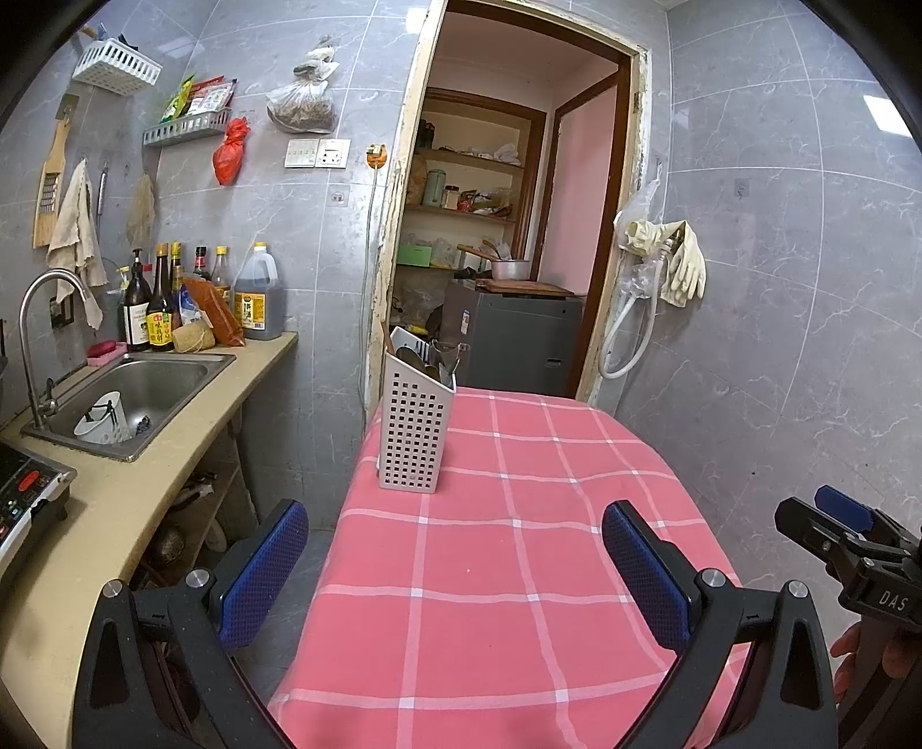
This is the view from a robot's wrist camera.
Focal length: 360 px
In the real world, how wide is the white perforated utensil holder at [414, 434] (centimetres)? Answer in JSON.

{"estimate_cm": 7.4}

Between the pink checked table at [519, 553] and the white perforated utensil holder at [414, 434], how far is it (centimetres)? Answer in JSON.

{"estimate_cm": 17.0}

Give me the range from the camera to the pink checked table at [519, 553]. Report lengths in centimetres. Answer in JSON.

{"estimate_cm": 33.6}

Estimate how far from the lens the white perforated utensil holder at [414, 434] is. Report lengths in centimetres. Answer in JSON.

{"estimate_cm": 38.4}

